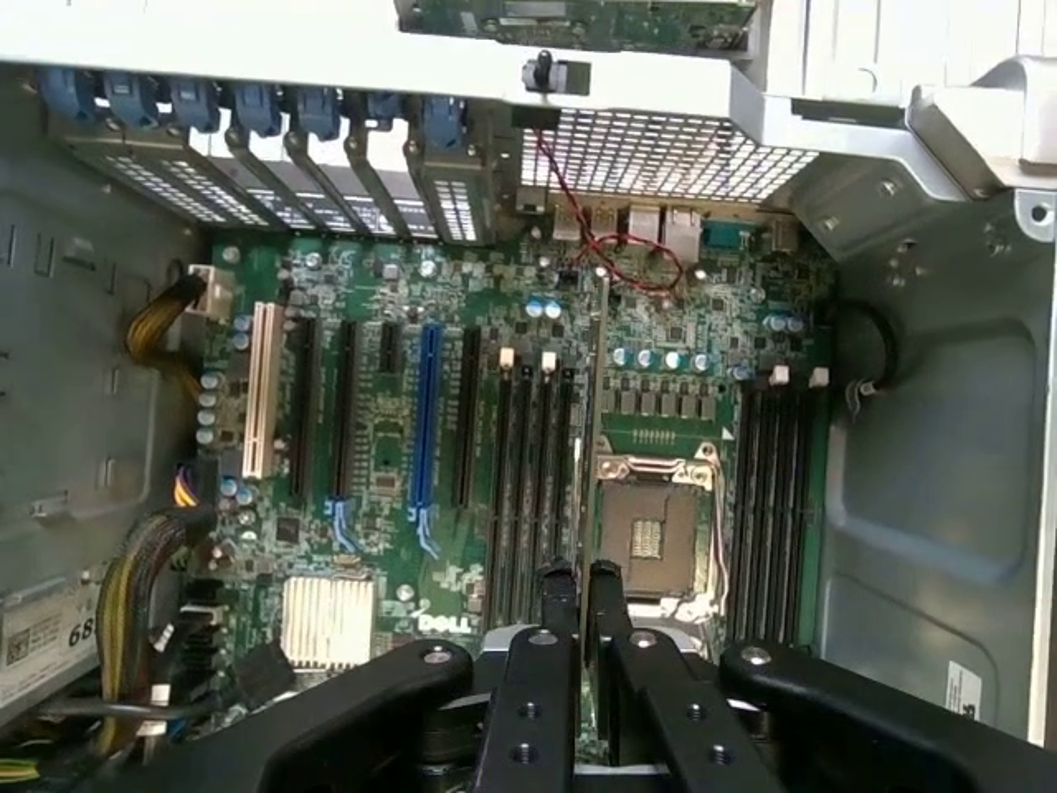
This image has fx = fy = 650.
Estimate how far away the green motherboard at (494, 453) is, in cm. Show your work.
Physical size ~ 26.6 cm
Endpoints: (212, 462), (737, 446)
Size in pixels = sqrt((737 - 212)**2 + (462 - 446)**2) = 525 px
Depth = focal length * physical size / size in pixels = 650 * 26.6 / 525 = 32.9 cm
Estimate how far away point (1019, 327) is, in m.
0.209
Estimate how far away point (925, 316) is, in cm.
26.4
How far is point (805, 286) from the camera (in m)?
0.337
